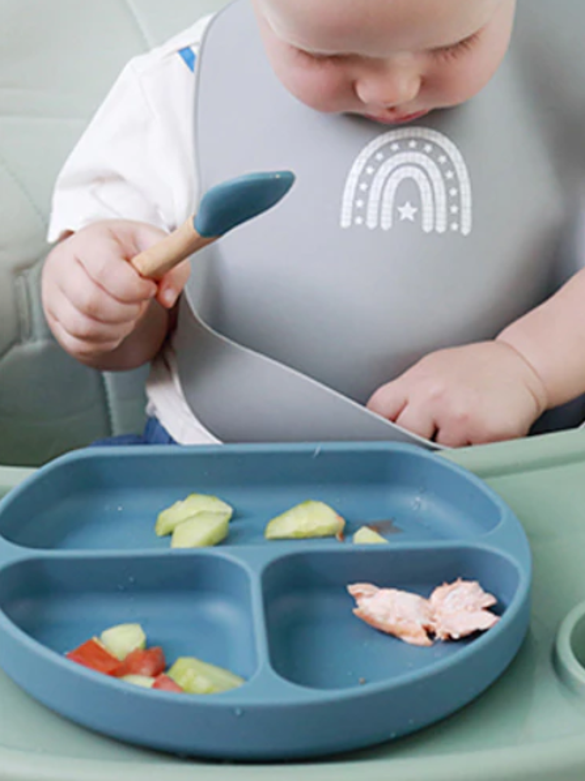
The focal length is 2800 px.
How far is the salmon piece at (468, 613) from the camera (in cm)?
110.4
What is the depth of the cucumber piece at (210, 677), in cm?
107.4
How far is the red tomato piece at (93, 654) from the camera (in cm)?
108.0
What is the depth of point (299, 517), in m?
1.17
